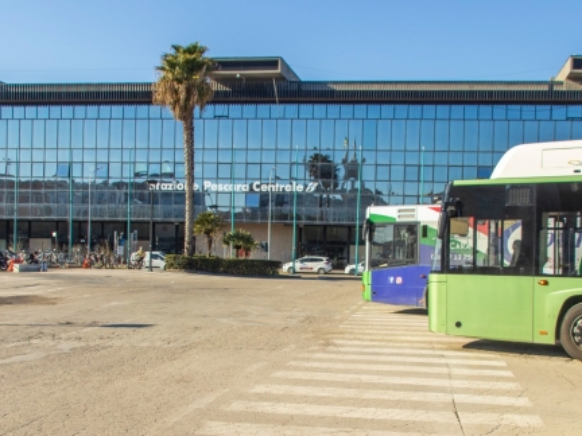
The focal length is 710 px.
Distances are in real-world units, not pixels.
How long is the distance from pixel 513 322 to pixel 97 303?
1379cm

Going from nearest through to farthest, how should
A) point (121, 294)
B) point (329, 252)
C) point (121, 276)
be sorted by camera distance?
1. point (121, 294)
2. point (121, 276)
3. point (329, 252)

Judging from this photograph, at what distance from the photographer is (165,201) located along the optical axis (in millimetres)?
65981

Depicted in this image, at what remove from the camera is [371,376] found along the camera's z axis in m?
9.65

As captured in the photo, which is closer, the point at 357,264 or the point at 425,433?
the point at 425,433

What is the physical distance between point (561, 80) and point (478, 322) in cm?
5517

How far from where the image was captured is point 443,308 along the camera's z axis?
1216 cm

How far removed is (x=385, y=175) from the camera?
6362 centimetres

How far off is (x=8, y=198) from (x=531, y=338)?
64.3 meters

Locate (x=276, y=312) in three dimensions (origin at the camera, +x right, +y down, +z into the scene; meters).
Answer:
(-0.39, 2.63, 19.74)

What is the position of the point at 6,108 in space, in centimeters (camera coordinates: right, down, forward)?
(-2712, -1045, 6728)

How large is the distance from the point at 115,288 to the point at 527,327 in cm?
1996

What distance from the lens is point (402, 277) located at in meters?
19.2

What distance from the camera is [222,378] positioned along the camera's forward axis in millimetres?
9316

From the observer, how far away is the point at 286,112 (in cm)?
6473

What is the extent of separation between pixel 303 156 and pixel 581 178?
53695 mm

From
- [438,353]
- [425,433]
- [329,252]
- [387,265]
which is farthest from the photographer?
[329,252]

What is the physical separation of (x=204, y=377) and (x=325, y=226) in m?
57.5

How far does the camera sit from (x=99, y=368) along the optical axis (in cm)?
1000

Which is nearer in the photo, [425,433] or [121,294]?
[425,433]

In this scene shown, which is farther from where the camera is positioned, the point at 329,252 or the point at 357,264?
the point at 329,252

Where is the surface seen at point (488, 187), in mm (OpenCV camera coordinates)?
(3337, -514, 11984)

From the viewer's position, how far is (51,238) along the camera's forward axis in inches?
2726
